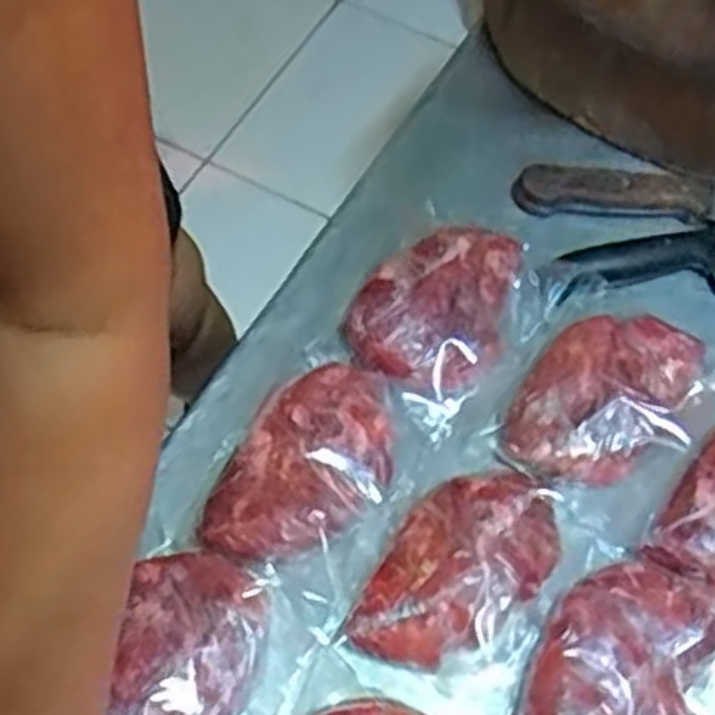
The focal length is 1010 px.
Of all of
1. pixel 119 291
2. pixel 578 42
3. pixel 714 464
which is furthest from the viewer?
pixel 578 42

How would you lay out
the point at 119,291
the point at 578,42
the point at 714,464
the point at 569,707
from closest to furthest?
the point at 119,291
the point at 569,707
the point at 714,464
the point at 578,42

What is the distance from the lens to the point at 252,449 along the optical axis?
1.912 ft

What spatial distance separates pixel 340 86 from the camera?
1693 mm

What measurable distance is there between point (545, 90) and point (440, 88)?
85 millimetres

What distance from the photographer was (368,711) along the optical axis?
510 mm

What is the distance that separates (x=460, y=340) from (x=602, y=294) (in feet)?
0.357

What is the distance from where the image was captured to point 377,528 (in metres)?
0.569

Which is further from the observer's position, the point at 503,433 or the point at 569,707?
the point at 503,433

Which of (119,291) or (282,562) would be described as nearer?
(119,291)

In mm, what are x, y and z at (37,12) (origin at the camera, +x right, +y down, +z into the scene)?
(-84, -90, 275)

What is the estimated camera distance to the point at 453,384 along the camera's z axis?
0.611 metres

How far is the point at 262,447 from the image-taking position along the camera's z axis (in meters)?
0.581

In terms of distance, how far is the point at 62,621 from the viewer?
389 mm

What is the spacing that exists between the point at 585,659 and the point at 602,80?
36.9 centimetres

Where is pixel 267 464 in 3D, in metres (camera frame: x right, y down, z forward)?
(-0.051, 0.061, 0.575)

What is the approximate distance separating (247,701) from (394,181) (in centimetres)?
35.9

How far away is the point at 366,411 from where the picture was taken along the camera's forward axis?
590 mm

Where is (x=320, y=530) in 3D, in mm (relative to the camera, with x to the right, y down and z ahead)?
(-20, 95, 554)

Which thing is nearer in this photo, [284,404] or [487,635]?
[487,635]

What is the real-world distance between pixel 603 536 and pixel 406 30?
126.2 centimetres

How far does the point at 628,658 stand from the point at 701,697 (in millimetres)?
42

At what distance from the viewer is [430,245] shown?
63.9 cm
